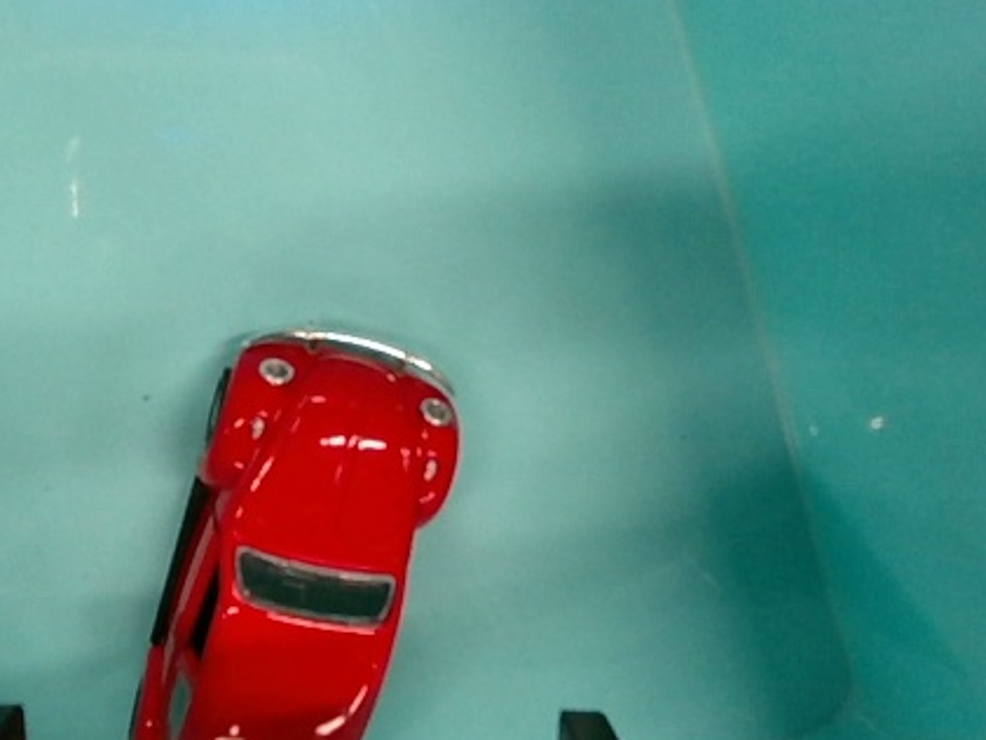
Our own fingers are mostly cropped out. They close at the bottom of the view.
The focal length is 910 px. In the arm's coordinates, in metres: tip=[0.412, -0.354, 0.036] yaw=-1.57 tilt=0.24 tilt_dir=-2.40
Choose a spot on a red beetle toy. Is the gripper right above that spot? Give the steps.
Red beetle toy: at (307, 598)
Going straight down, the gripper lands at: (297, 718)
Error right in the image ≈ 0.003 m
Error up in the image ≈ 0.024 m
Image right, in the arm's axes = (cos(yaw), sin(yaw)) = (cos(-1.57), sin(-1.57)) = (0.001, -1.000)
Image up, in the arm's axes = (-sin(yaw), cos(yaw)) = (1.000, 0.001)
Move = error right × image right + error up × image up = 0.003 × (0.001, -1.000) + 0.024 × (1.000, 0.001) = (0.024, -0.003) m
Target = tip + move = (0.412, -0.354) + (0.024, -0.003) = (0.436, -0.357) m
Length of the move = √(0.024² + (-0.003)²) = 0.024 m
Lined up (within 0.02 m)? 0.024 ≥ 0.02, so no
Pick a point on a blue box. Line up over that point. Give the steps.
Blue box: at (916, 188)
Going straight down, the gripper lands at: (297, 718)
Error right in the image ≈ 0.100 m
Error up in the image ≈ 0.095 m
Image right, in the arm's axes = (cos(yaw), sin(yaw)) = (cos(-1.57), sin(-1.57)) = (0.001, -1.000)
Image up, in the arm's axes = (-sin(yaw), cos(yaw)) = (1.000, 0.001)
Move = error right × image right + error up × image up = 0.100 × (0.001, -1.000) + 0.095 × (1.000, 0.001) = (0.095, -0.100) m
Target = tip + move = (0.412, -0.354) + (0.095, -0.100) = (0.507, -0.454) m
Length of the move = √(0.095² + (-0.100)²) = 0.138 m
Lined up before moving (within 0.02 m)? 0.138 ≥ 0.02, so no
